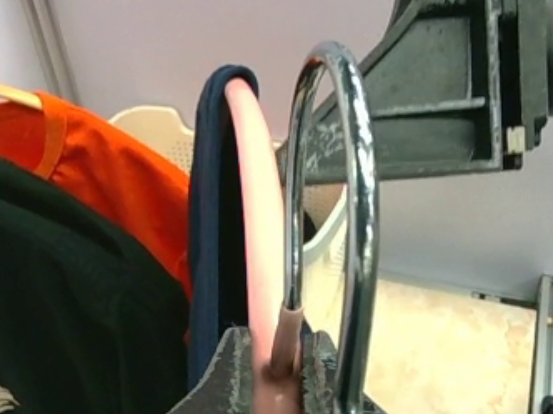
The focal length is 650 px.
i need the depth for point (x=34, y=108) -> 17.5 in
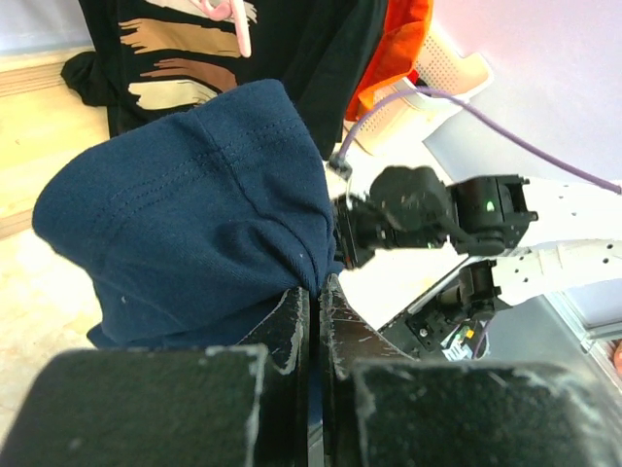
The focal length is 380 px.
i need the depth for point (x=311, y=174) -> 5.6 in
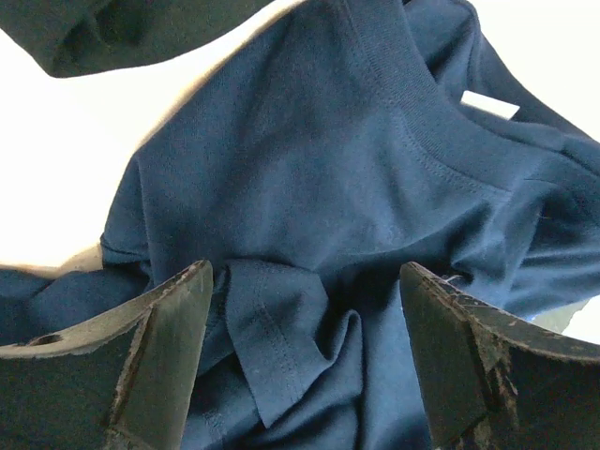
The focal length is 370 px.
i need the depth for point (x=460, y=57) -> 7.1 in
